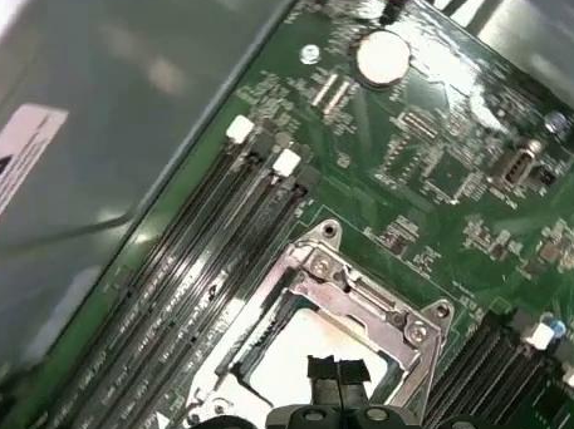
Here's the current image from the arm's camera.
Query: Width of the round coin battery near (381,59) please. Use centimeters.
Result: 2.0 centimeters.
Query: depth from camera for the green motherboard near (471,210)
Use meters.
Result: 0.202 meters.
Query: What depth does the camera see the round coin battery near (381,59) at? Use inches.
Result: 7.6 inches.
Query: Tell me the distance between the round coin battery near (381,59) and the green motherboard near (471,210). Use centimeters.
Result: 7.1 centimeters.
